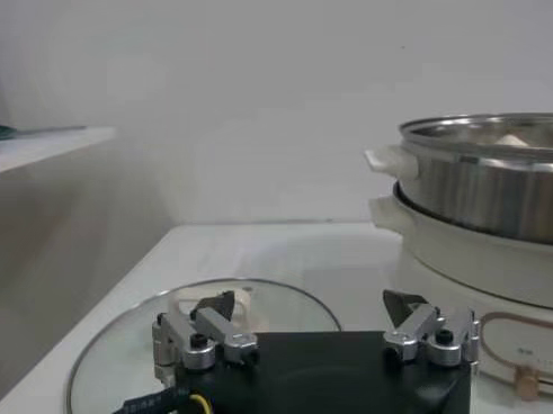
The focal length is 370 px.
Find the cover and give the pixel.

116,358

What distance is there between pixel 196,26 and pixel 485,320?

63.3 cm

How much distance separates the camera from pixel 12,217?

83.3 cm

